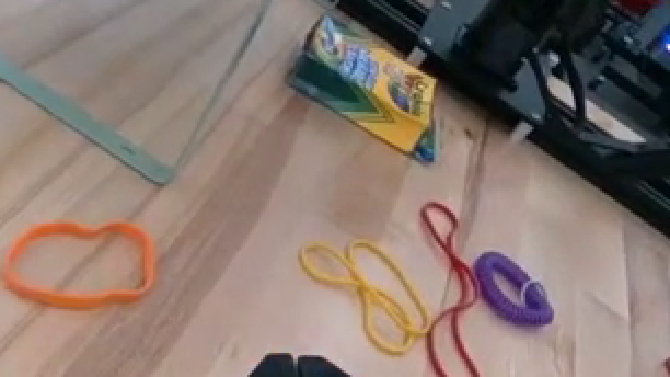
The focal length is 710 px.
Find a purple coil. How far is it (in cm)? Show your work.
Location: (530, 314)
Edges: (475, 262), (547, 323)
Apparent size = sqrt((547 - 475)**2 + (323 - 262)**2) = 94 px
Real size ~ 5.6 cm
Distance = focal length * real size / apparent size = 710 * 5.6 / 94 = 42.3 cm
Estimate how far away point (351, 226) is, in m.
0.406
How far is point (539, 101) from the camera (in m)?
0.595
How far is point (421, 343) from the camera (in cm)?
36.8
